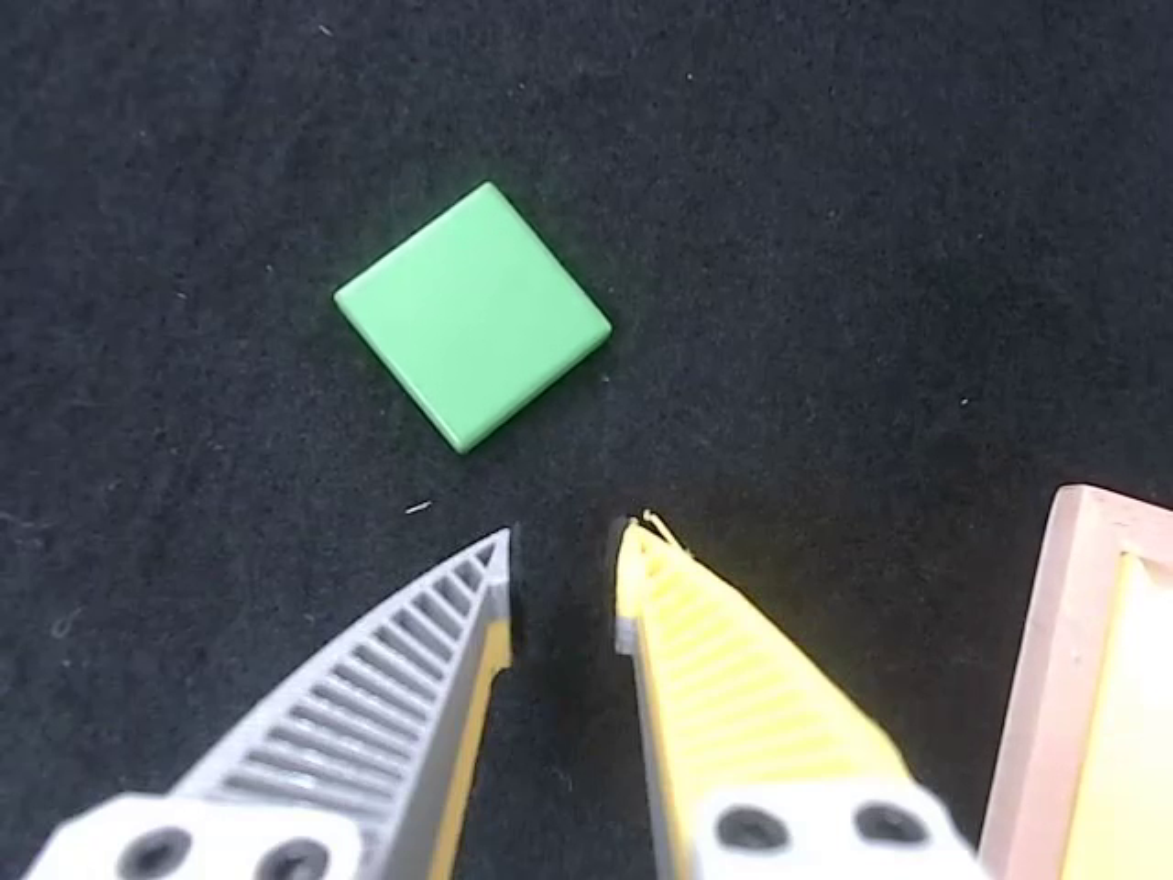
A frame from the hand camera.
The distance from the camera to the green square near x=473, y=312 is 5.5in.
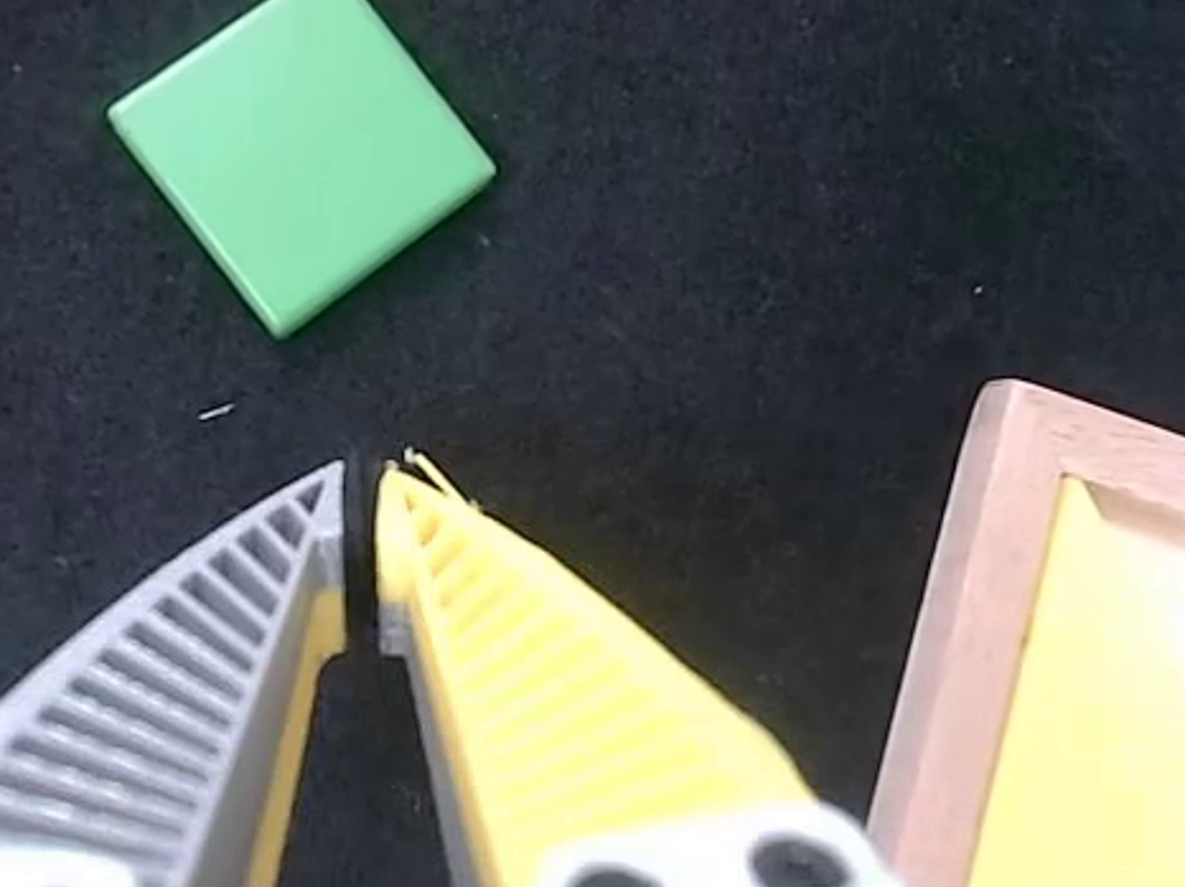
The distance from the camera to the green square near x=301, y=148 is 5.7in.
